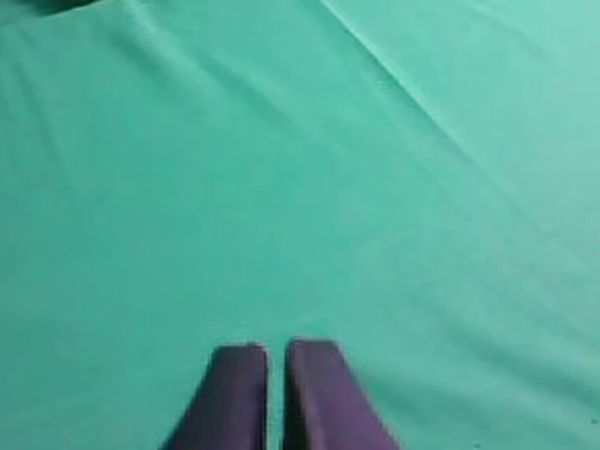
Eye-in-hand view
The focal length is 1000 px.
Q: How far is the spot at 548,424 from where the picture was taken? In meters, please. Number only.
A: 0.448
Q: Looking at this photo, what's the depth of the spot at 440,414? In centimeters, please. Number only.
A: 45.5
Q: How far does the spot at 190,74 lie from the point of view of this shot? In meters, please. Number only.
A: 0.674
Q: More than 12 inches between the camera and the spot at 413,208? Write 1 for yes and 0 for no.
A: 1
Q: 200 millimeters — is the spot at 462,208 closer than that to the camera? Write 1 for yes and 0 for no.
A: 0
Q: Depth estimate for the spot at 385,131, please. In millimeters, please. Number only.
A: 615
